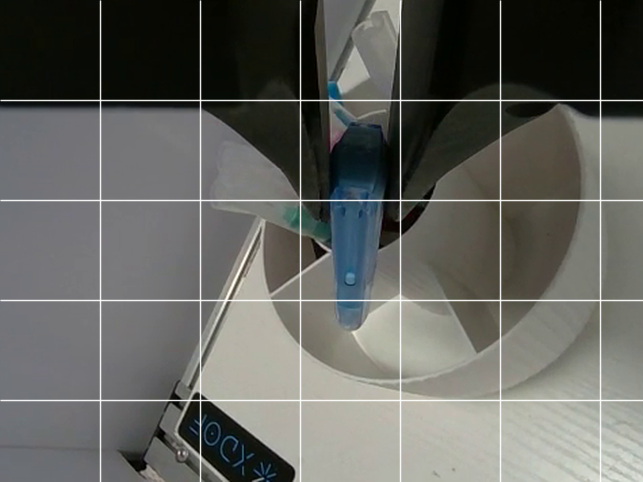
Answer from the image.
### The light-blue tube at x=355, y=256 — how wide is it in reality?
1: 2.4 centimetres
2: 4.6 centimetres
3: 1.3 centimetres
3

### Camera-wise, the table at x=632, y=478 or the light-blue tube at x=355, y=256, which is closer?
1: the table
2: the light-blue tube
2

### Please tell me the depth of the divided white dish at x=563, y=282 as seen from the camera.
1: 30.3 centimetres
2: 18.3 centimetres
2

